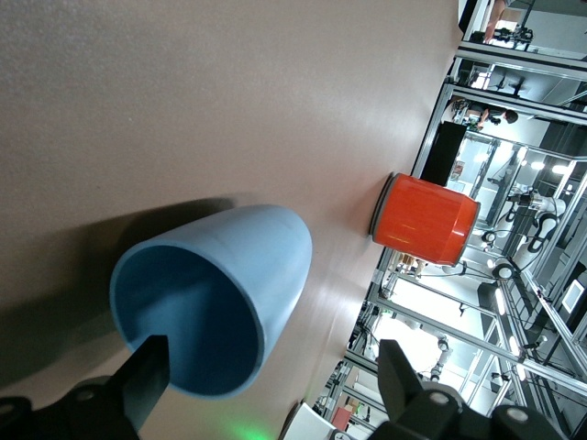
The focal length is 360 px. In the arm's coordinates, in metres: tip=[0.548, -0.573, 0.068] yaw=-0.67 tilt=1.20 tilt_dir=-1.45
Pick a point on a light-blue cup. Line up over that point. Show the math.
Light-blue cup: pixel (215, 284)
Going straight down, the gripper lands at: (247, 344)
Error right in the image ~ 0.023 m, after correcting for the viewing angle (in raw pixels, the point is left of the landing spot)
Error up in the image ~ -0.007 m, after correcting for the viewing angle (in raw pixels, the point is above the landing spot)
Image right, in the arm's axes = (cos(yaw), sin(yaw)) = (cos(-0.67), sin(-0.67)) = (0.784, -0.621)
Image up, in the arm's axes = (-sin(yaw), cos(yaw)) = (0.621, 0.784)
Move = error right * image right + error up * image up = 0.023 * (0.784, -0.621) + (-0.007) * (0.621, 0.784) = (0.014, -0.020) m
Target = tip + move = (0.548, -0.573) + (0.014, -0.020) = (0.562, -0.593) m
Length of the move = sqrt(0.014**2 + (-0.020)**2) = 0.024 m
Lined up already (within 0.02 m)? 0.024 >= 0.02, so no
